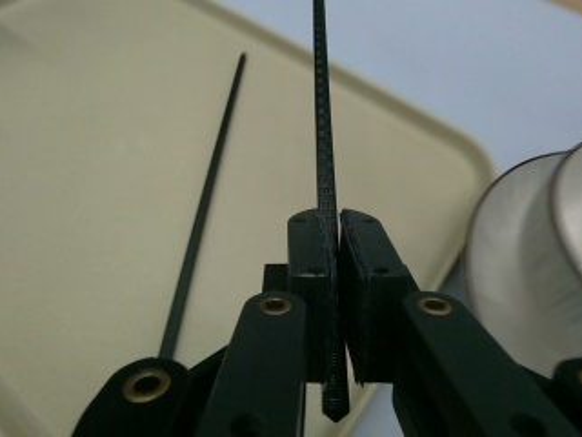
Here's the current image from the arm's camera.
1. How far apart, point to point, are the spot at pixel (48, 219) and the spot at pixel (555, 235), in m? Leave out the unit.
0.236
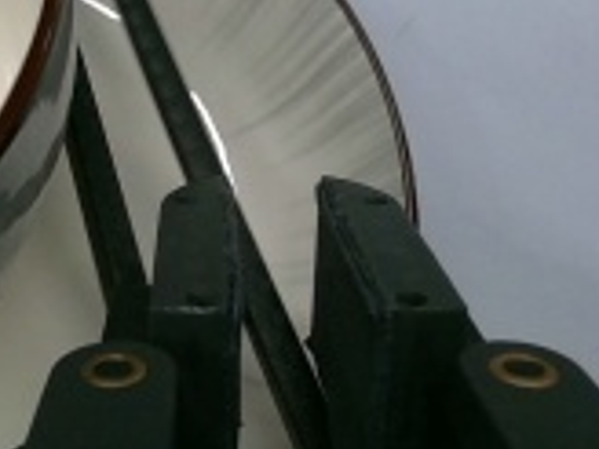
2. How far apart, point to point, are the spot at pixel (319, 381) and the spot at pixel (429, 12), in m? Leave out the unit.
0.111
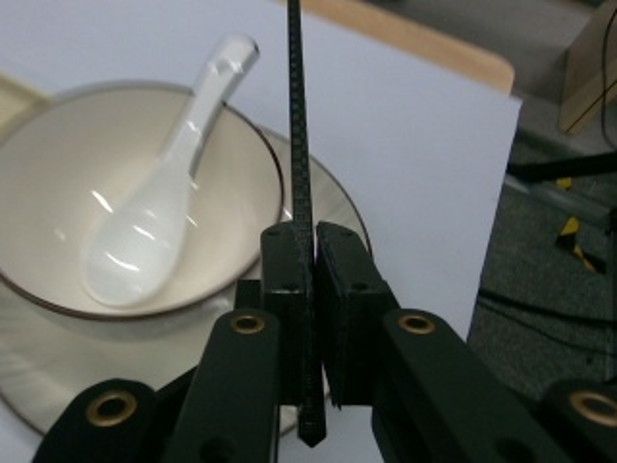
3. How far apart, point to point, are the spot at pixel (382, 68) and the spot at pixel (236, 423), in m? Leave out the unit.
0.343
